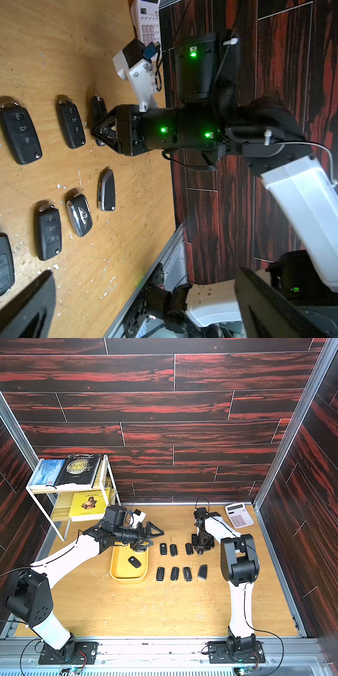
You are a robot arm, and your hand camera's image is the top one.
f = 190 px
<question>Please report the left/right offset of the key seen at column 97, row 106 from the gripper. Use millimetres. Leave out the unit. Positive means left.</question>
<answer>82</answer>
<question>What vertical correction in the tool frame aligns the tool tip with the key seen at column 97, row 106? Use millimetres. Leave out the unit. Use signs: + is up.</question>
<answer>30</answer>
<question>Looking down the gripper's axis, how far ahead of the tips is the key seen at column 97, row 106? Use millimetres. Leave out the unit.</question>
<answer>296</answer>
